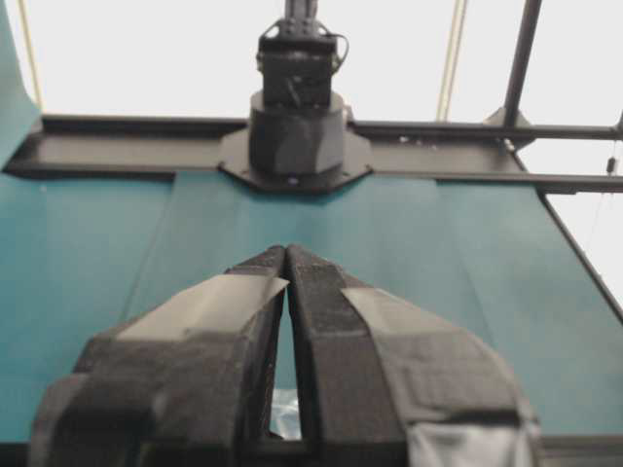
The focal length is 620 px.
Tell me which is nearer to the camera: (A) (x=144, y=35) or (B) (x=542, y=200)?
(B) (x=542, y=200)

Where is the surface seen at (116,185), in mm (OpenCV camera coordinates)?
(-229, -55, 772)

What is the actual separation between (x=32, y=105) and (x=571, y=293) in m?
0.737

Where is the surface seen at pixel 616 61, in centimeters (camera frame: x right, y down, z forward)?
(59.7, -31.7, 116.1)

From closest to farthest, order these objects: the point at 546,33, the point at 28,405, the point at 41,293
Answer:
the point at 28,405 → the point at 41,293 → the point at 546,33

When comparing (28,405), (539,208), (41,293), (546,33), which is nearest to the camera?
(28,405)

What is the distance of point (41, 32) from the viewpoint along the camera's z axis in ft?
4.033

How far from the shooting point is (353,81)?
127.0 cm

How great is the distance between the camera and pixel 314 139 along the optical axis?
73.4cm

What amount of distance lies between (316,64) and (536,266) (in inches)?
12.74

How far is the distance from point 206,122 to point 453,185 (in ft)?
1.200

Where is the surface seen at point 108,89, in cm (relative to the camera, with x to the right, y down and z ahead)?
(-40.0, -29.1, 129.2)

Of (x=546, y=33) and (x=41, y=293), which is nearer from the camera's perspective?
(x=41, y=293)

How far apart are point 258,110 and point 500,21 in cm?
69.3

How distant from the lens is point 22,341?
21.03 inches

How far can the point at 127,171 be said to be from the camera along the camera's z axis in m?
0.781

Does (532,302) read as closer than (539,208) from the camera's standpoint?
Yes

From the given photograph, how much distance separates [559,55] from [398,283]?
78.9cm

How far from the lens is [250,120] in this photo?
2.470ft

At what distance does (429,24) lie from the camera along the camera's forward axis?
119.7 centimetres

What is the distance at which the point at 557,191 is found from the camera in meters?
0.780

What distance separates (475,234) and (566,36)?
2.215 ft

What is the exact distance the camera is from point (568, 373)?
513 millimetres
